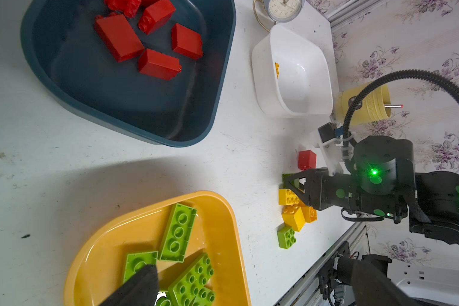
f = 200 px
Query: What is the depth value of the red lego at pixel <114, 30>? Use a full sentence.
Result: Measured from the camera, the red lego at pixel <114, 30> is 22.5 cm away.
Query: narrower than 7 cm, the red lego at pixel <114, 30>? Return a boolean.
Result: true
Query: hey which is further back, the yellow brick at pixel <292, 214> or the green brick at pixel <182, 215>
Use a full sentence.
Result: Between the green brick at pixel <182, 215> and the yellow brick at pixel <292, 214>, the one that lies farther from the camera is the yellow brick.
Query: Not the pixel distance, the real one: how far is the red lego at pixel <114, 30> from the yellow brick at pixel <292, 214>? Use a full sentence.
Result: From the red lego at pixel <114, 30> to the yellow brick at pixel <292, 214> it is 38.7 cm.
